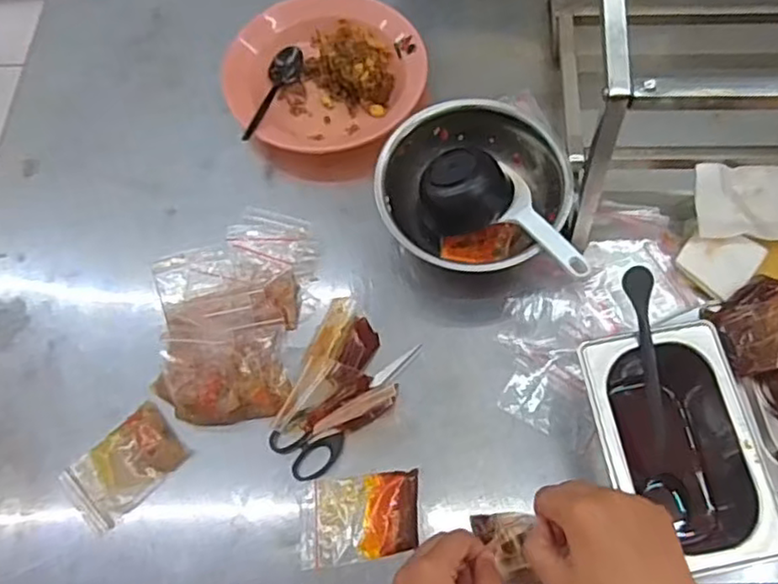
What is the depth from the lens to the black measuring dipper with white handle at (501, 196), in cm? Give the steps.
Edge pixels: (421, 207), (582, 255)
Real size parallel to the image plane ≈ 15.5 cm
Size in pixels = √((582 - 421)² + (255 - 207)²) = 168 px
Focal length ≈ 670 px
Distance = focal length × real size / size in pixels = 670 × 15.5 / 168 = 61.8 cm
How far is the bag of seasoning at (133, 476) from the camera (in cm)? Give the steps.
Edge pixels: (77, 509), (172, 428)
Real size parallel to the image plane ≈ 10.7 cm
Size in pixels = √((172 - 77)² + (509 - 428)²) = 125 px
Distance = focal length × real size / size in pixels = 670 × 10.7 / 125 = 57.4 cm
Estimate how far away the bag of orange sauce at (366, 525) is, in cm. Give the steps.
Edge pixels: (300, 518), (419, 519)
Real size parallel to the image plane ≈ 9.8 cm
Size in pixels = √((419 - 300)² + (519 - 518)²) = 119 px
Distance = focal length × real size / size in pixels = 670 × 9.8 / 119 = 55.2 cm
